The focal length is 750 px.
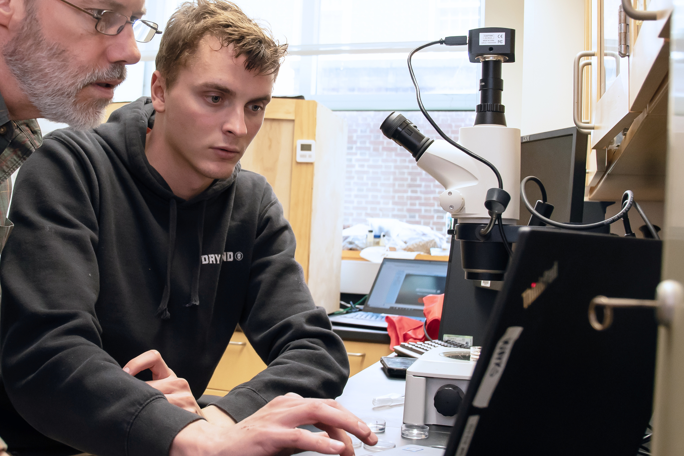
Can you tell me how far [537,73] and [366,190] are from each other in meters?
1.29

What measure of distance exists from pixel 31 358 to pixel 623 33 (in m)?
0.87

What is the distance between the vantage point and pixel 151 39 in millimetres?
1427

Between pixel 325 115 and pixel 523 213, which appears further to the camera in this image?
pixel 325 115

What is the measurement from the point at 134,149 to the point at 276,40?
38 cm

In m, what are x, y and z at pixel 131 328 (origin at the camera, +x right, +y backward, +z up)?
(-0.37, -1.29, -0.18)

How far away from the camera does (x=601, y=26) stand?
119cm

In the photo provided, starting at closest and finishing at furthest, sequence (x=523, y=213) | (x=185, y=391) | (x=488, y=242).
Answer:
1. (x=185, y=391)
2. (x=488, y=242)
3. (x=523, y=213)

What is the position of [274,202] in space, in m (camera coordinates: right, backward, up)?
(-0.15, -1.62, 0.05)

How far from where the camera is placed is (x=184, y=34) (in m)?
1.43

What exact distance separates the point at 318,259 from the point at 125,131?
1.62m

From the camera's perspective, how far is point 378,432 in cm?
111

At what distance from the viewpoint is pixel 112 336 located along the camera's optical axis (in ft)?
4.19

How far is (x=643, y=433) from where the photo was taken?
0.80m

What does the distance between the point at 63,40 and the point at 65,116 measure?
0.12 meters

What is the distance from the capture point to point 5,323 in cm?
104

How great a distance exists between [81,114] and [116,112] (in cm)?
28

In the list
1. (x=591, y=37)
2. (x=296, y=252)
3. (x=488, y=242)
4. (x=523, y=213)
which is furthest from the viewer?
(x=296, y=252)

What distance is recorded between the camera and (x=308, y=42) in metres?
3.90

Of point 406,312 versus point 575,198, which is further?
point 406,312

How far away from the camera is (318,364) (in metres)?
1.28

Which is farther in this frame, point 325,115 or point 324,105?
point 324,105

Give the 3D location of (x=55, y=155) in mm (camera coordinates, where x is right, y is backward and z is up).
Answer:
(-491, -1237, 124)
